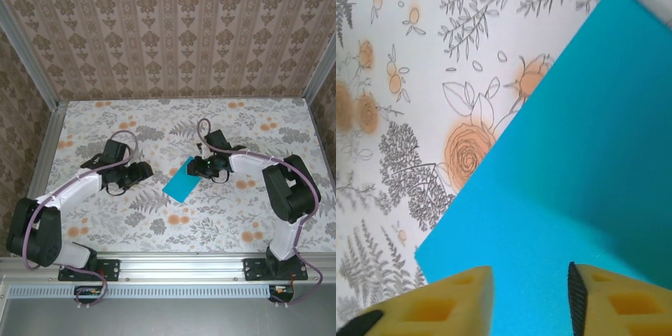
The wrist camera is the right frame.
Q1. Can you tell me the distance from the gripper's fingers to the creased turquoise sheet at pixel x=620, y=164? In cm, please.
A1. about 5.0 cm

